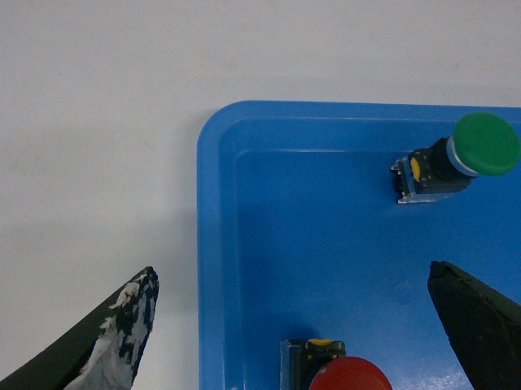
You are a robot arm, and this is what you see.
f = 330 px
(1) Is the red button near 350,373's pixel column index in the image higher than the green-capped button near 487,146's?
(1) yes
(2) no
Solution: (2)
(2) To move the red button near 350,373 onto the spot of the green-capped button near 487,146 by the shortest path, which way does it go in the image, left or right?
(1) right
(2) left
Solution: (1)
